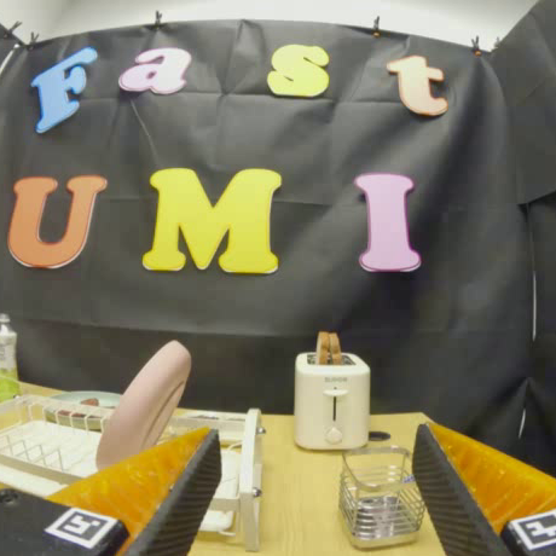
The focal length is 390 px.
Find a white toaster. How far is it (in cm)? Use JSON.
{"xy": [331, 399], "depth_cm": 59.6}
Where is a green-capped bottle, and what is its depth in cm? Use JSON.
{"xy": [4, 355], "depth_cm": 57.8}
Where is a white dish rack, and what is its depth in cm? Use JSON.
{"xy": [23, 440], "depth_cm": 41.3}
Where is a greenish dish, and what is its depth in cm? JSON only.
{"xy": [82, 397], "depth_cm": 72.0}
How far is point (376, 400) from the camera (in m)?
0.945
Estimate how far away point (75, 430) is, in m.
0.497
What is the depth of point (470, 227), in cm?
101.9
